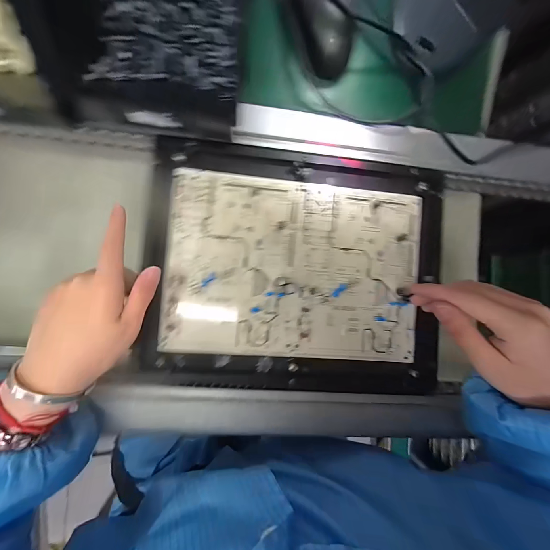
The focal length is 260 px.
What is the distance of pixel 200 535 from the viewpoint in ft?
0.65

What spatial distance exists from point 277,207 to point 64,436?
11.31 inches

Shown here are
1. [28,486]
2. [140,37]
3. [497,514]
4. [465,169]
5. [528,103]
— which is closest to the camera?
[28,486]

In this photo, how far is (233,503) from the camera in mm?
217

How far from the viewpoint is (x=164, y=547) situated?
19.5 centimetres

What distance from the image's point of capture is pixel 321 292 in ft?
0.97

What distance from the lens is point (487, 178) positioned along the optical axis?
324 millimetres

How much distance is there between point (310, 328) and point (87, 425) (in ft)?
0.76

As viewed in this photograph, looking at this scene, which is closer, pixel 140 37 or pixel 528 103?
pixel 140 37

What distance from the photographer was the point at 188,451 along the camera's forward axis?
0.37m

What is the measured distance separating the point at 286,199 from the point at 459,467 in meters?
0.31

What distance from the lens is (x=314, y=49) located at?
28.0cm

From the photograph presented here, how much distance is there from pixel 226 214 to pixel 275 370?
182mm

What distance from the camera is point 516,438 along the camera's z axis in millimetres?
193

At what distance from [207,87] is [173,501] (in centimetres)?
40.2

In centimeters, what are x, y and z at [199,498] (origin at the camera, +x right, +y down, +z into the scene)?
(-6.7, 20.1, 23.1)

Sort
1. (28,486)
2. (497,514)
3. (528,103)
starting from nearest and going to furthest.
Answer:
(28,486) → (497,514) → (528,103)

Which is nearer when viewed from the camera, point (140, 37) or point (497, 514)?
point (497, 514)

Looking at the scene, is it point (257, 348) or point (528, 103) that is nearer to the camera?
point (257, 348)

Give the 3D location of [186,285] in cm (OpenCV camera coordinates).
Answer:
(-9.6, 1.1, 27.9)

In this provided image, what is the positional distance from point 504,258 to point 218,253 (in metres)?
0.79

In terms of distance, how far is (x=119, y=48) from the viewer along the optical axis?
0.25 m

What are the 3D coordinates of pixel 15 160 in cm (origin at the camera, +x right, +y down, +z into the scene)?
(-37.7, -16.7, 37.4)
